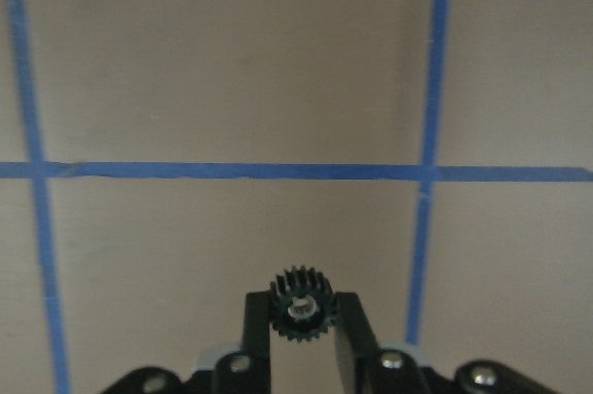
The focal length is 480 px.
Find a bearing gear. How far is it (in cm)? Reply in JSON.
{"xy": [303, 307], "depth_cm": 15.1}
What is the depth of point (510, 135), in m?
0.299
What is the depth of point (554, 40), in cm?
28.6
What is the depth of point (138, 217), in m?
0.295
